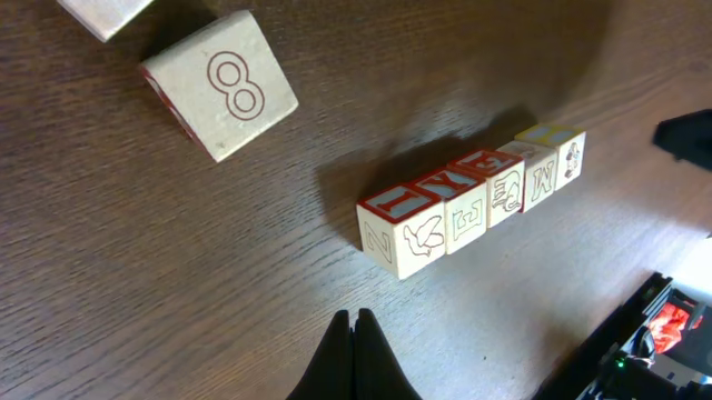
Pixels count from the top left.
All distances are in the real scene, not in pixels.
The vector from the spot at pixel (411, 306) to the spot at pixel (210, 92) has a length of 18 centimetres.
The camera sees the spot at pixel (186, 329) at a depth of 15 centimetres.
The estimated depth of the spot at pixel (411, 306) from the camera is 23 centimetres.
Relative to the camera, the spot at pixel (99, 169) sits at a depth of 11 centimetres.
